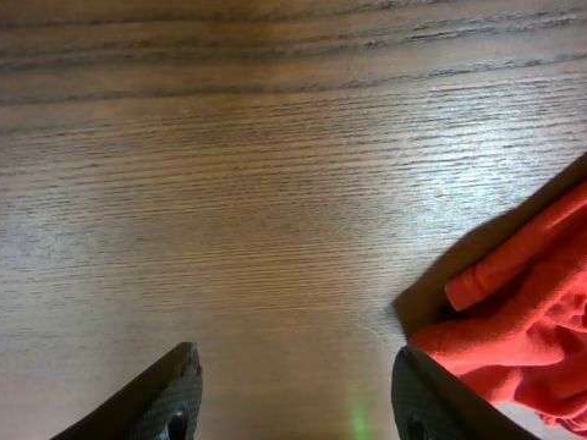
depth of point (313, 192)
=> 14.2 centimetres
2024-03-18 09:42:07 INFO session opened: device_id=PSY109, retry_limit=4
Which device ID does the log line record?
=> The log line records the device ID PSY109.
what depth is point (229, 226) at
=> 15.2 centimetres
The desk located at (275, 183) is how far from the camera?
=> 14.0 centimetres
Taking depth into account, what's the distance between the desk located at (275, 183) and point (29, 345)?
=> 16.2 centimetres
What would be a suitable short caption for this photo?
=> Gripper above a wooden surface with red cloth
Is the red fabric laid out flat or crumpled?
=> Crumpled
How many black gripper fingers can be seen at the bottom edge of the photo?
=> Two
